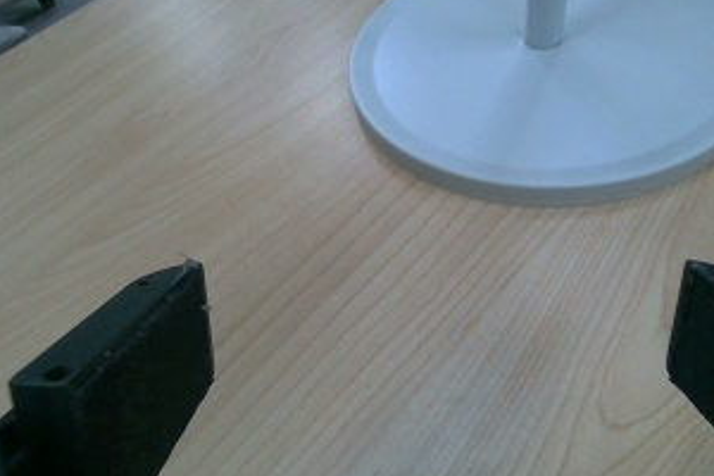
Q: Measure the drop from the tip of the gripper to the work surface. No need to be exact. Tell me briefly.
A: The fingertips are 81 millimetres off the work surface.
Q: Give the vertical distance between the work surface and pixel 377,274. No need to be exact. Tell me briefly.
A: Relative to the work surface, the height of pixel 377,274 is 0 millimetres.
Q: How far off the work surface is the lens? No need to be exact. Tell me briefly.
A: The lens's height over the work surface is 178 millimetres.
